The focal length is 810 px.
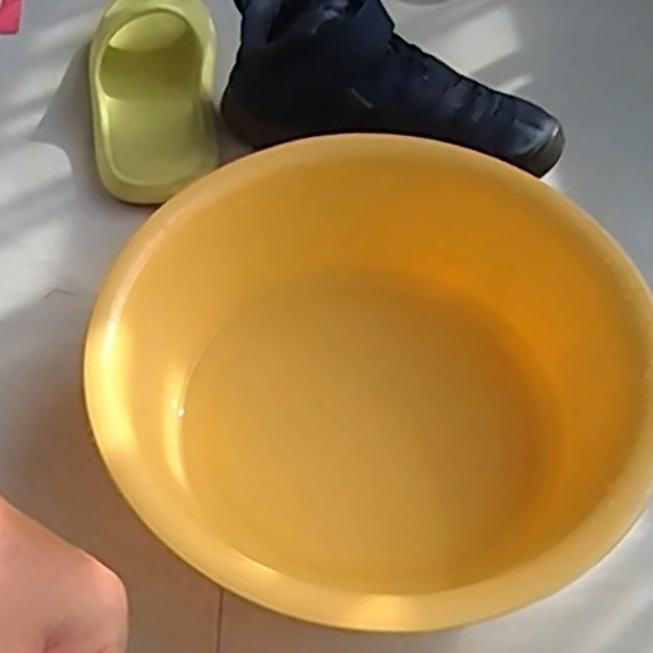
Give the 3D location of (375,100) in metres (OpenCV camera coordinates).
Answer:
(0.037, -0.169, 0.594)

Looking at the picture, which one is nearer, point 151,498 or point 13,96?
point 151,498

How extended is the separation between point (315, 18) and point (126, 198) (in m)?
0.200

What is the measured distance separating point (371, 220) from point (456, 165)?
2.59 inches

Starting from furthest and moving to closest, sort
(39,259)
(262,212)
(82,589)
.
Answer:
(39,259) → (262,212) → (82,589)

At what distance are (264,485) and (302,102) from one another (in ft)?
0.978

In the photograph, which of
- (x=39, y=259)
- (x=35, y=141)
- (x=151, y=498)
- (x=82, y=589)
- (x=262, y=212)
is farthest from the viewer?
(x=35, y=141)

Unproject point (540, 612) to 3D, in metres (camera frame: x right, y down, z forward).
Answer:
(0.120, 0.160, 0.457)

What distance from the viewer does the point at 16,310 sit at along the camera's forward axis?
0.580 m

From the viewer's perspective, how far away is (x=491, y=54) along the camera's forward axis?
769 mm

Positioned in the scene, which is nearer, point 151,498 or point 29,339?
point 151,498

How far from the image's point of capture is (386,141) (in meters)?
0.523

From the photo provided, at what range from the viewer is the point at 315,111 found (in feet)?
2.047

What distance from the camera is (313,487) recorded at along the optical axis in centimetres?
51.4

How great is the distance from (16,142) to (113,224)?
0.452ft

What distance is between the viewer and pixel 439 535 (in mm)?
501

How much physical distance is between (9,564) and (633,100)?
1693mm

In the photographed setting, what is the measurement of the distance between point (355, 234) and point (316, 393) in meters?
0.108

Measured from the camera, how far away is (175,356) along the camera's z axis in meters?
0.486

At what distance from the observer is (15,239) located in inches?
24.17

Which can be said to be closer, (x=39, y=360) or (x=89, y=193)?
(x=39, y=360)

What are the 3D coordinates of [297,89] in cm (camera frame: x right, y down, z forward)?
(-2.3, -18.4, 62.0)

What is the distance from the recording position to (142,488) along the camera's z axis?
0.380 meters
